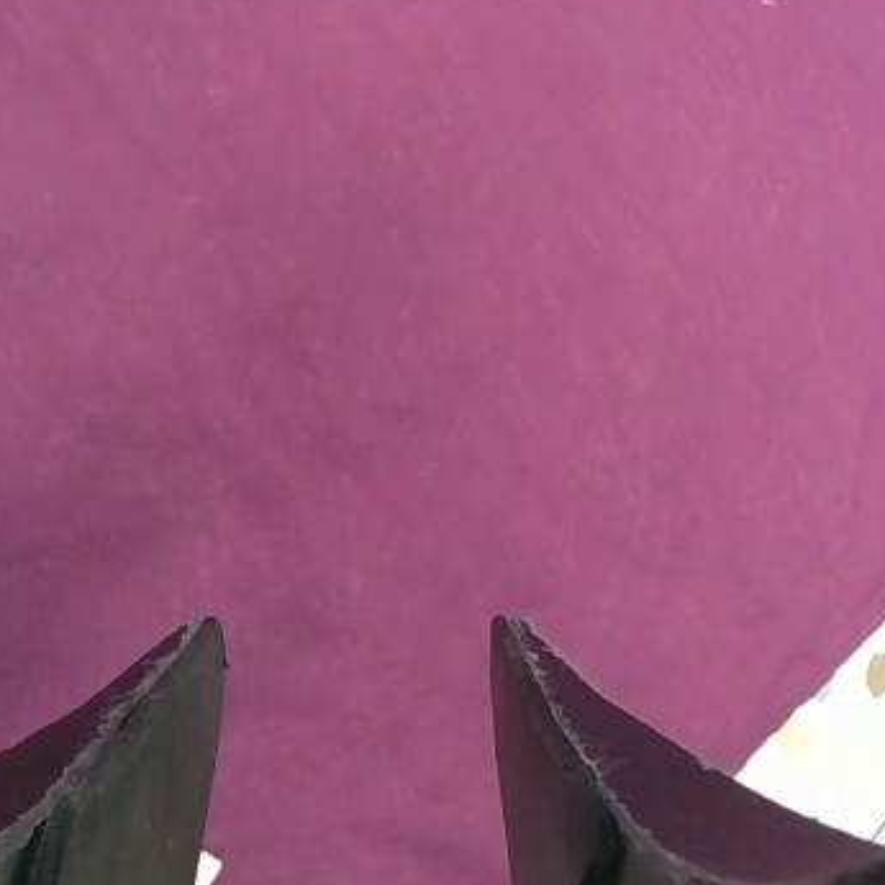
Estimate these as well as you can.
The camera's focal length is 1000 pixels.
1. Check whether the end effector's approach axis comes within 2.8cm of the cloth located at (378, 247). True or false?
true
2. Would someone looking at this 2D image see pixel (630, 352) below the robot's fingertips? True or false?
false
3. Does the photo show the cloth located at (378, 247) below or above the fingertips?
above
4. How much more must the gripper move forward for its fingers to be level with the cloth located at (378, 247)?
0.118m
